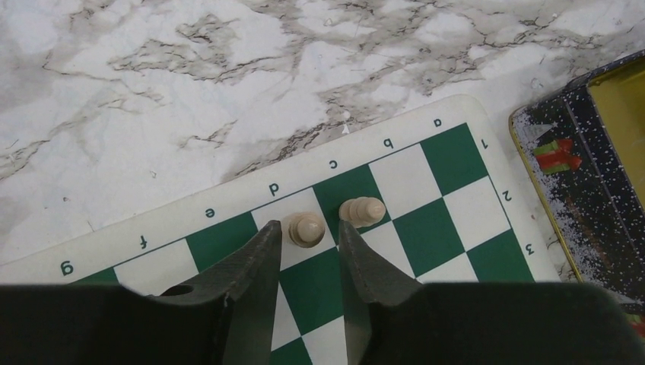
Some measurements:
> Lateral offset, tool tip to the board @ x=455, y=233?
right: 88 millimetres
> How far forward is the board @ x=455, y=233, measured from the fingertips along where the gripper points?
26 millimetres
